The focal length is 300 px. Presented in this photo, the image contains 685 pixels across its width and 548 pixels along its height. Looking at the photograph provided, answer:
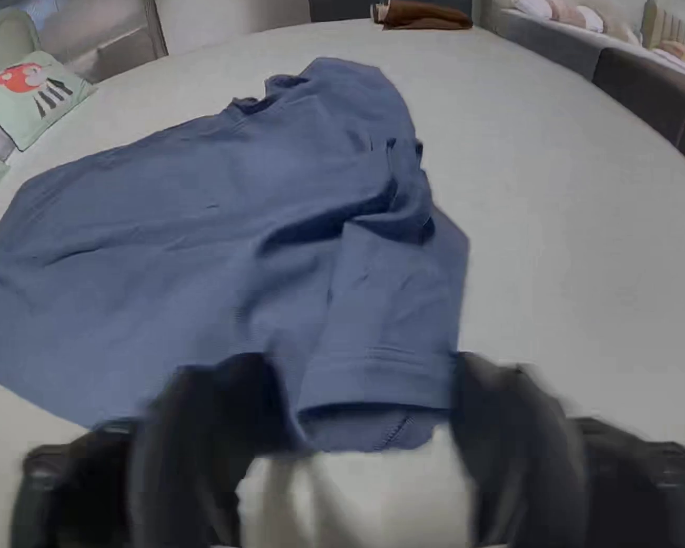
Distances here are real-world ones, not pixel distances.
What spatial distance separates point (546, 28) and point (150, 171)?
88.47 inches

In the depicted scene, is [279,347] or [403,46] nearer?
[279,347]

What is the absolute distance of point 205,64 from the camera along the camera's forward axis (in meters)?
0.56

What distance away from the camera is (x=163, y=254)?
0.23 m

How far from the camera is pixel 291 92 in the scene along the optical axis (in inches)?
11.38

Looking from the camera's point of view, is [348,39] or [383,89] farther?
[348,39]

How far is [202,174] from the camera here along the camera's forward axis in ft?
0.80

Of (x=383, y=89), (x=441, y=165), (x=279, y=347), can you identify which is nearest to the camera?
(x=279, y=347)

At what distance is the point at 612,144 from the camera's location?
223 mm

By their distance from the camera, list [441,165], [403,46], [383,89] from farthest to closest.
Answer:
[403,46], [383,89], [441,165]

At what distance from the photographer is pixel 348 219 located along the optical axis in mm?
226

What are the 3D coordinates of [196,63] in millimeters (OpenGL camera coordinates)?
(-406, 537, -600)

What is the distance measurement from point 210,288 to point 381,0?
276.6cm

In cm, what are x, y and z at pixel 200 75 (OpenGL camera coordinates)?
(-30.9, 39.5, -48.4)

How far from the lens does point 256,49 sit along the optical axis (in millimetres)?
587

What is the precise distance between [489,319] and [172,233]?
264 millimetres

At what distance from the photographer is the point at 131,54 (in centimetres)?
146.1

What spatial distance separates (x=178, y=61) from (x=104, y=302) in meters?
0.90

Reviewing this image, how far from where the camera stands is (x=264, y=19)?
71.13 inches

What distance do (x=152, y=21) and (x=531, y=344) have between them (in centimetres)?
301.5

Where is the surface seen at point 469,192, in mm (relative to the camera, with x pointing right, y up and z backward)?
(89, 55, -191)

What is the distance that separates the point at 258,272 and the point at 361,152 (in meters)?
0.12

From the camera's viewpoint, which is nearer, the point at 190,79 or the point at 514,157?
the point at 514,157
